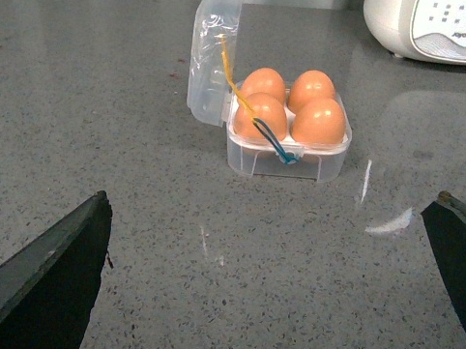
**Question:** Does the extended centerline of the gripper come within 4.6 cm of the egg near x=312, y=85?
Options: Yes | No
**Answer:** No

**Question:** how far is the hand from the box near x=211, y=100 at the finger tips
Options: 29 cm | 20 cm
**Answer:** 20 cm

**Question:** How far must the end effector move forward until its tips are level with the egg near x=312, y=85?
Options: 13 cm | 23 cm
**Answer:** 23 cm

